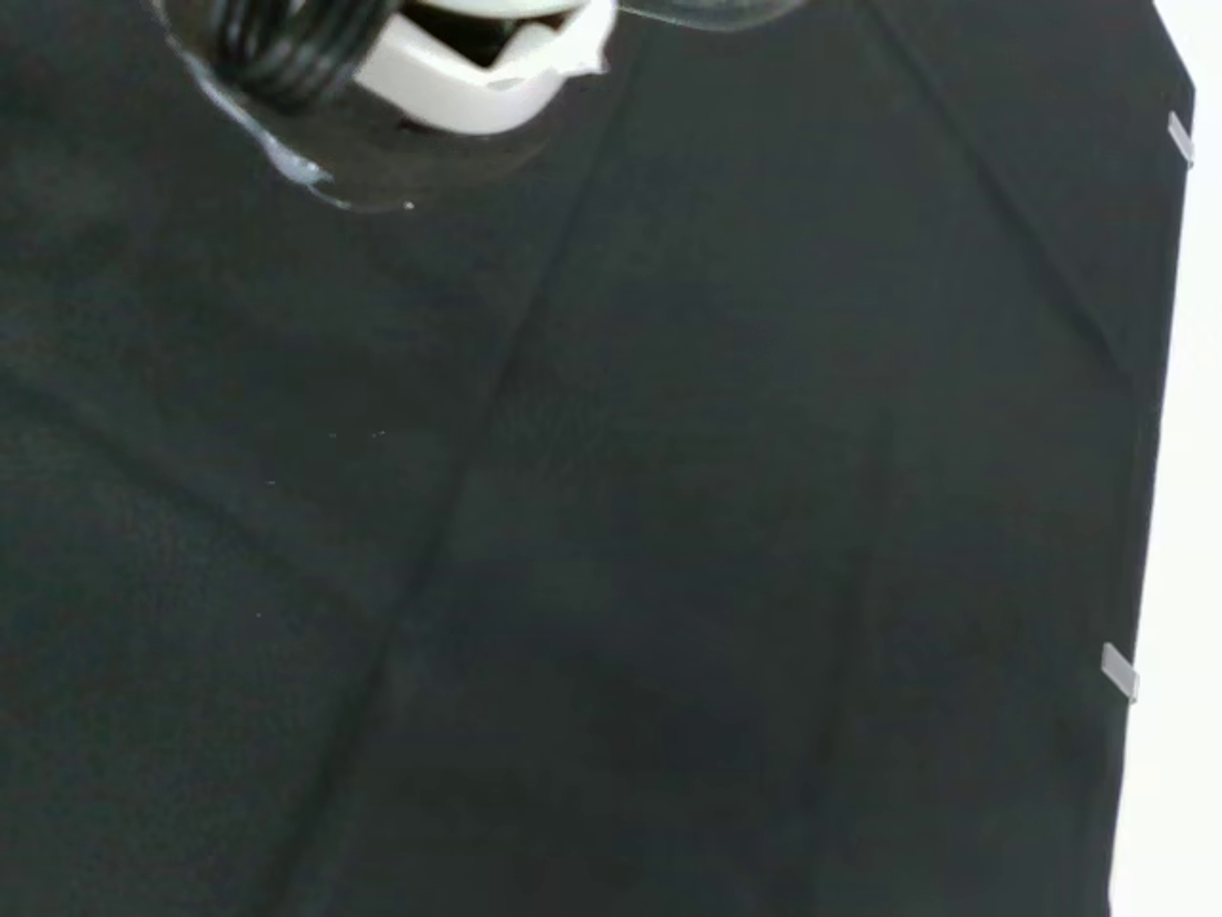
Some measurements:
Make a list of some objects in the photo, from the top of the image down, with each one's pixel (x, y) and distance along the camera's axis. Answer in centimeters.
black cloth: [732, 499]; 47.0 cm
gray tape piece: [1117, 667]; 70.0 cm

